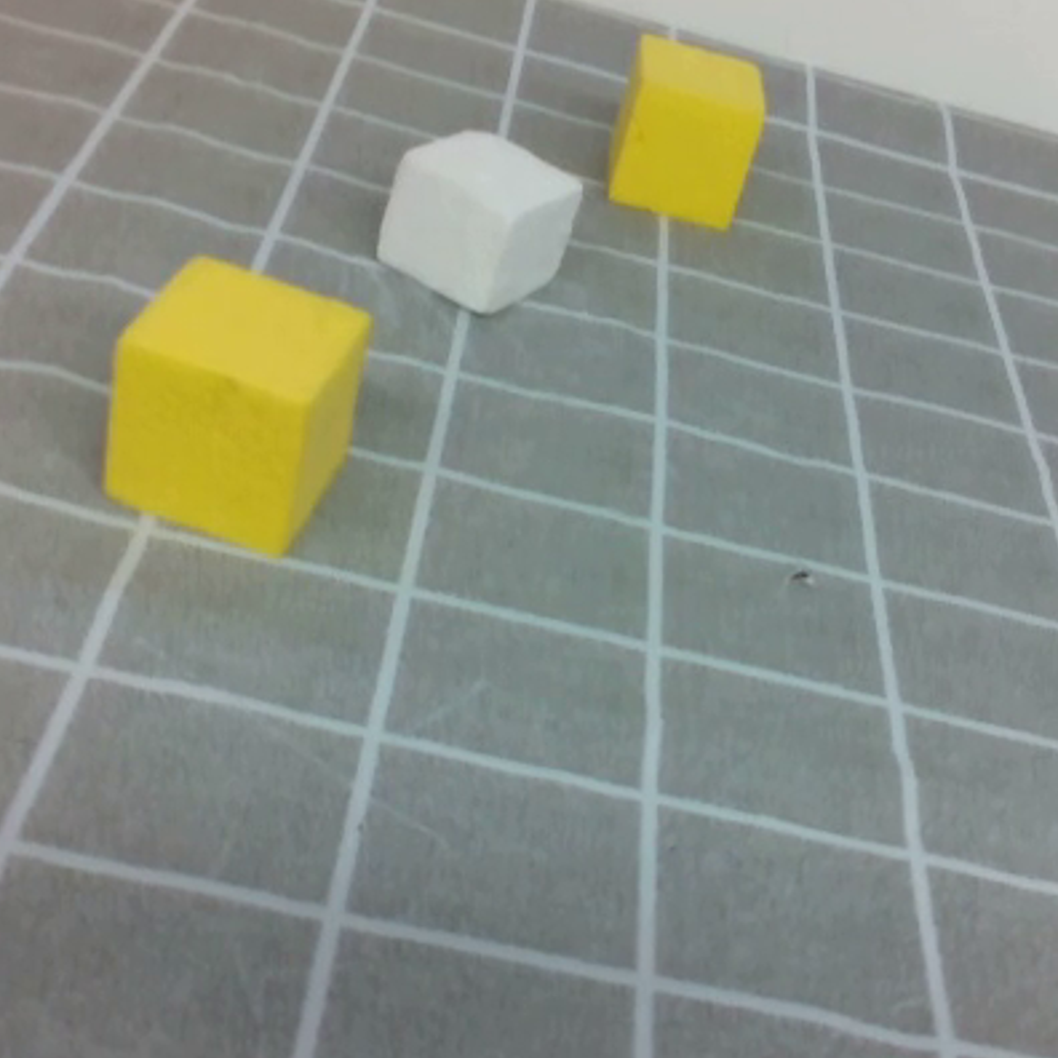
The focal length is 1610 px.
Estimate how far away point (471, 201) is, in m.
0.368
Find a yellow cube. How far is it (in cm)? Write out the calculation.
Pixel: (236, 364)
Edge pixels: (188, 525), (271, 280)
Size in pixels = √((271 − 188)² + (525 − 280)²) = 259 px
Physical size ≈ 4.8 cm
Distance = focal length × physical size ÷ size in pixels = 1610 × 4.8 ÷ 259 = 29.8 cm
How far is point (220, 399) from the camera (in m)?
0.278
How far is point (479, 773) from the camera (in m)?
0.271
